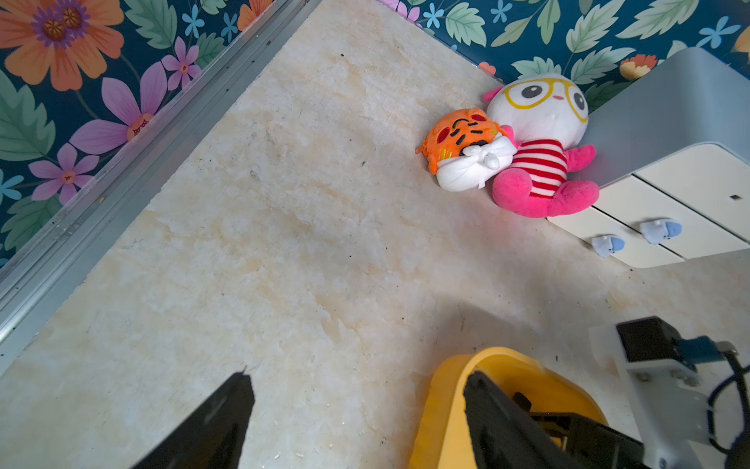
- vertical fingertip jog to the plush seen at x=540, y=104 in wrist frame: up: 8 cm
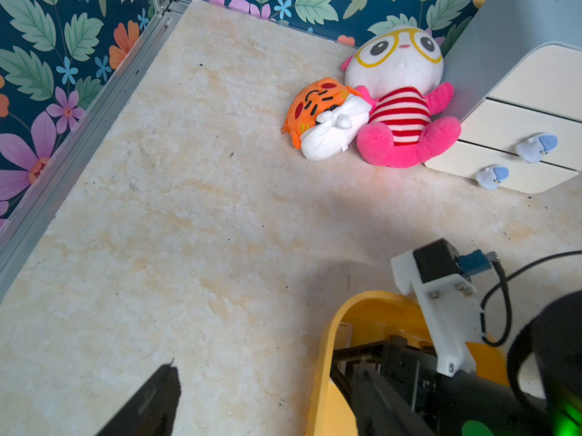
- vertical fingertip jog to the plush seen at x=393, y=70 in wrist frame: up: 11 cm
